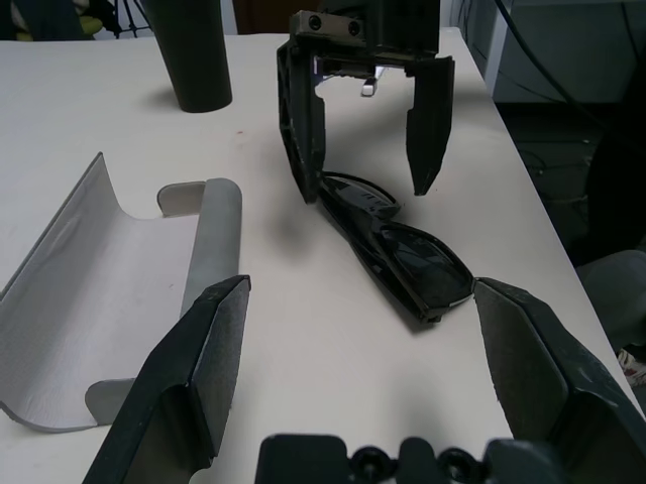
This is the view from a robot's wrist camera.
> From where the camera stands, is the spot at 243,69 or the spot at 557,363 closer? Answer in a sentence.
Between the spot at 557,363 and the spot at 243,69, the nearer to the camera turns out to be the spot at 557,363.
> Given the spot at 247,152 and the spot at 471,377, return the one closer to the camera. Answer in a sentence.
Between the spot at 471,377 and the spot at 247,152, the nearer to the camera turns out to be the spot at 471,377.
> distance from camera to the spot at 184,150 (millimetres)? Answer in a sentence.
The spot at 184,150 has a depth from the camera of 363 mm.
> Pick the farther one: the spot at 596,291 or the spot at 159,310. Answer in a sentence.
In terms of distance to the camera, between the spot at 596,291 and the spot at 159,310 the larger belongs to the spot at 596,291.
